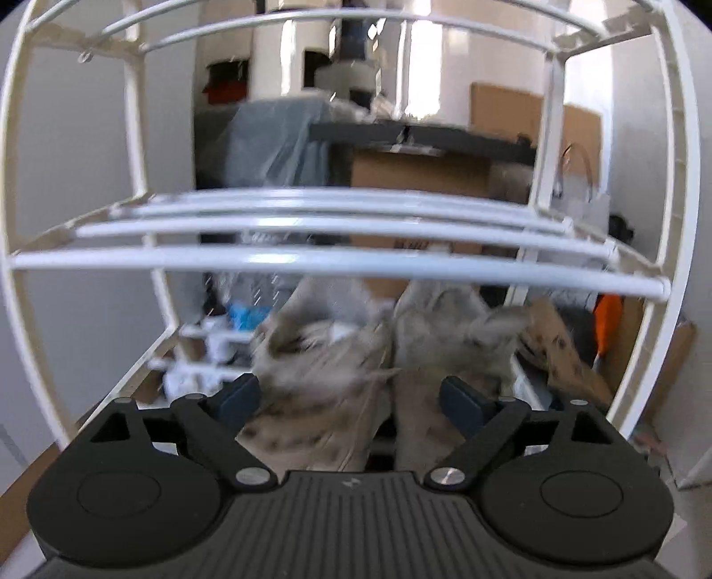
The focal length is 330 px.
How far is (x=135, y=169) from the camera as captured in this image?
9.71 inches

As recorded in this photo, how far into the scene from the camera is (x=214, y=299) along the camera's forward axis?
1.910ft

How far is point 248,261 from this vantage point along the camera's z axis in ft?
0.37

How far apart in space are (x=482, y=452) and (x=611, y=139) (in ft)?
3.88

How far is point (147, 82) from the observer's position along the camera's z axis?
1.098 ft

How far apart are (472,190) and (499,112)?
431 millimetres

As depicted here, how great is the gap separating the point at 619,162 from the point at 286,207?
1.08 metres

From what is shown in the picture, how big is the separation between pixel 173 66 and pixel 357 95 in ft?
2.63

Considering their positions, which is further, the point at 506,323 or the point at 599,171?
the point at 599,171

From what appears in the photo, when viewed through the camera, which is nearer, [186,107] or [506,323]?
[506,323]

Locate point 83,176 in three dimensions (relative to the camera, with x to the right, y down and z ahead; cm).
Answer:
(-34.3, -16.0, 28.9)

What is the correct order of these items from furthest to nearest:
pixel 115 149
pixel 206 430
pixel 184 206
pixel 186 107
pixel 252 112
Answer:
1. pixel 252 112
2. pixel 186 107
3. pixel 115 149
4. pixel 184 206
5. pixel 206 430

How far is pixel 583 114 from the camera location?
68.7 centimetres

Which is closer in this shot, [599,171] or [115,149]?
[115,149]

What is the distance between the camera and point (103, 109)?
279mm

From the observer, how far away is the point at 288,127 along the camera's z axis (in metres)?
0.56

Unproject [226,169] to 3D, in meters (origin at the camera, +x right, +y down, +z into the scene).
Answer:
(-0.259, -0.268, 0.594)

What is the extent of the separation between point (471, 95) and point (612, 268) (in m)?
0.83

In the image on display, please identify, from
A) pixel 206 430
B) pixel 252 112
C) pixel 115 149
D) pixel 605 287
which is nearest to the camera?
pixel 206 430

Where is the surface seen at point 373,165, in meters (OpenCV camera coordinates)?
(0.034, -0.240, 0.545)

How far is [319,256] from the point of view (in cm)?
11.2

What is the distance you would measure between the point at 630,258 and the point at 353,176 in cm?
48.1

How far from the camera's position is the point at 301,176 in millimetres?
597
